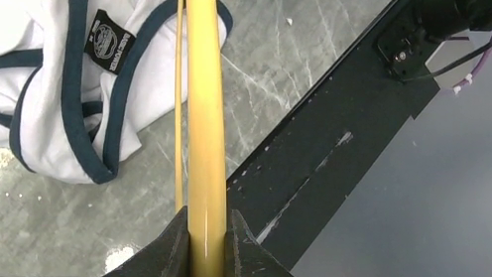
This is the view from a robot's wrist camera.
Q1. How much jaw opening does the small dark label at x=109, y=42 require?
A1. Maybe 3.5 cm.

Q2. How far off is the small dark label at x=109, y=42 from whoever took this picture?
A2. That's 31.7 cm.

